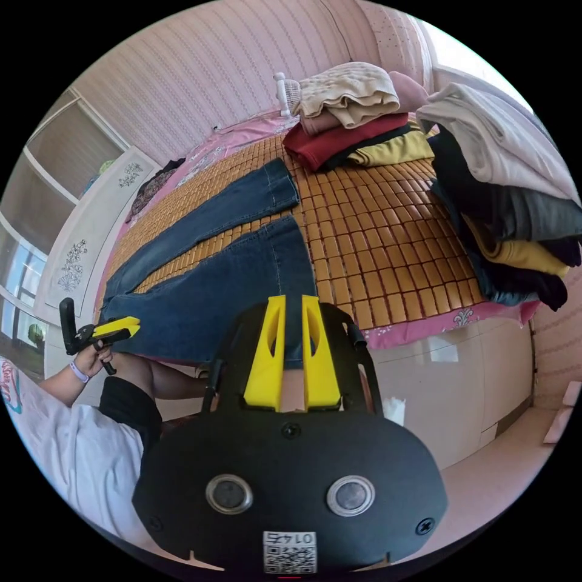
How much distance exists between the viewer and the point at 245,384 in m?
0.063

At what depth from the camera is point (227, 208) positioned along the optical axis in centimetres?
39.6

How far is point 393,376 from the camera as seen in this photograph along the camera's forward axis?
23.41 inches

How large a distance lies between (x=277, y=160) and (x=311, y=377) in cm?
54.5

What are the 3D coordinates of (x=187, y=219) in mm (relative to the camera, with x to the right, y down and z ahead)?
(-343, -250, 464)

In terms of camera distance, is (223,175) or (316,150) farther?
(223,175)

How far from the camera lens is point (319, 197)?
1.023 feet

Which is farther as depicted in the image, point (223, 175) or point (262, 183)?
point (223, 175)

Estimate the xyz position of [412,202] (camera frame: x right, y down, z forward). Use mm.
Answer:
(227, -177, 243)

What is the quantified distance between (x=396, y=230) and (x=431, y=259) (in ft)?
0.242

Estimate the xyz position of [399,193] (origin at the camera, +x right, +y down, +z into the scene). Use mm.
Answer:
(211, -202, 258)

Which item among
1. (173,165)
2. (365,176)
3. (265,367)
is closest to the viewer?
(265,367)

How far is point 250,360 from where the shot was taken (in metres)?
0.072

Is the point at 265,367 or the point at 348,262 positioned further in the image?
the point at 348,262

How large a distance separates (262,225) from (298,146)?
244 millimetres

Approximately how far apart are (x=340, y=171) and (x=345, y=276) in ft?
0.914

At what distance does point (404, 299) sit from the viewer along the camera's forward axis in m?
0.204

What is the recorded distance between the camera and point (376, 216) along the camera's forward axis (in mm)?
258

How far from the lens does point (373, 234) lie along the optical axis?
0.249m

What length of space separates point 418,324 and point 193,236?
0.534 meters

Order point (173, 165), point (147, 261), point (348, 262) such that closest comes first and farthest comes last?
point (348, 262) < point (147, 261) < point (173, 165)

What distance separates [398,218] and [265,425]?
32.6cm

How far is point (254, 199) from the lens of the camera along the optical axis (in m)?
0.367
